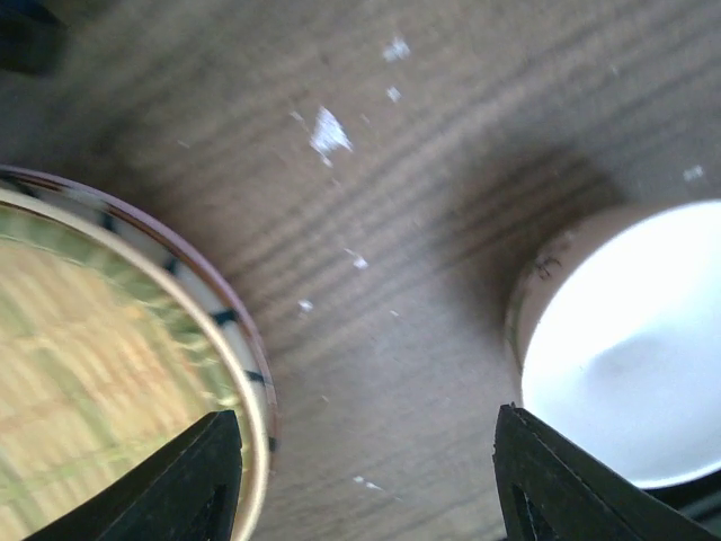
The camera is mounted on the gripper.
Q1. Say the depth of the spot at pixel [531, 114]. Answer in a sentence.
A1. Relative to the camera, the spot at pixel [531, 114] sits at a depth of 188 mm.

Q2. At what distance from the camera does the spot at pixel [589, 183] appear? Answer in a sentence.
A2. Along the camera's viewing axis, the spot at pixel [589, 183] is 199 mm out.

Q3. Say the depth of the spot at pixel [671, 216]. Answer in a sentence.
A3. In this image, the depth of the spot at pixel [671, 216] is roughly 141 mm.

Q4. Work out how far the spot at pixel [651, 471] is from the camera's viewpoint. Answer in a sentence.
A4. From where the picture was taken, the spot at pixel [651, 471] is about 178 mm away.

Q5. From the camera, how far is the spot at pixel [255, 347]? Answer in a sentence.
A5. The spot at pixel [255, 347] sits 177 mm from the camera.

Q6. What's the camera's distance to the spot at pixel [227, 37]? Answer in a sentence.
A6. The distance from the camera to the spot at pixel [227, 37] is 170 mm.

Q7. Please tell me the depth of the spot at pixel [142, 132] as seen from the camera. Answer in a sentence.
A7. The distance from the camera to the spot at pixel [142, 132] is 179 mm.

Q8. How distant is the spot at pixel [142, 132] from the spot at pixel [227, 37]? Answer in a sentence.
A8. The estimated distance from the spot at pixel [142, 132] to the spot at pixel [227, 37] is 51 mm.

